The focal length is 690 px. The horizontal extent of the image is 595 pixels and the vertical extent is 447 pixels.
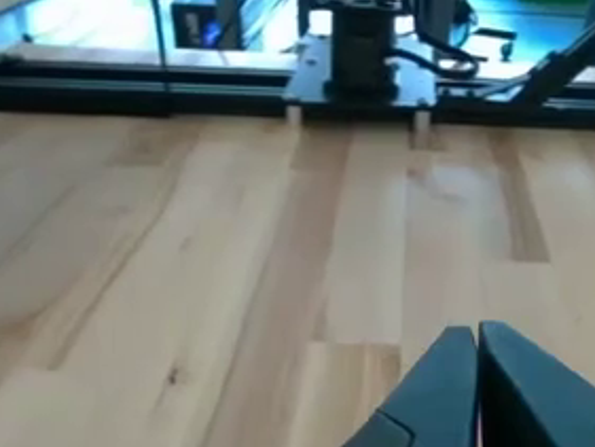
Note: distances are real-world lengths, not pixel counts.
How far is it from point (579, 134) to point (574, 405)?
1.728 ft

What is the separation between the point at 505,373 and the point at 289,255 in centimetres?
32.3

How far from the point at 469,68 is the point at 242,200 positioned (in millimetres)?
269

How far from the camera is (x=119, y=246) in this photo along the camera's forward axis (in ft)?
1.375

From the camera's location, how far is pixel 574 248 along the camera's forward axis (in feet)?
1.294

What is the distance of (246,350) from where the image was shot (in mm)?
332

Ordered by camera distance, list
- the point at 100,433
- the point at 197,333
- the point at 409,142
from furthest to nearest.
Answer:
the point at 409,142 → the point at 197,333 → the point at 100,433

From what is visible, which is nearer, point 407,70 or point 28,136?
point 28,136

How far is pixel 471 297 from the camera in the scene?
0.359 meters

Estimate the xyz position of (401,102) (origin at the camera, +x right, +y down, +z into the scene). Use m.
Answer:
(0.086, -0.099, 0.560)

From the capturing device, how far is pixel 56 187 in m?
0.488

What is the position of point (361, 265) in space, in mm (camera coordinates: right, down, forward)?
(37, 24, 392)

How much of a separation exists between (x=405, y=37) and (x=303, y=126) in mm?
143

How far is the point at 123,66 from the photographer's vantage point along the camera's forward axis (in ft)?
2.179

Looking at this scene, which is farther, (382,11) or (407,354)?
(382,11)

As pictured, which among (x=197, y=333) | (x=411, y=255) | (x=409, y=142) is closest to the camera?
(x=197, y=333)

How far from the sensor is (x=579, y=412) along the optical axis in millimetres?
69

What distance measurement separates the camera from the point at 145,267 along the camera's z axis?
399 millimetres

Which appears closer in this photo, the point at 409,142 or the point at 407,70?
the point at 409,142

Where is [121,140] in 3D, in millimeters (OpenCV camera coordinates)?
(-132, -63, 555)

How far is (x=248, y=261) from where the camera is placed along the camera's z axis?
15.72 inches

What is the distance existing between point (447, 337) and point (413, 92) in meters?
0.499

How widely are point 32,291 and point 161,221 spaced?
9.0 centimetres
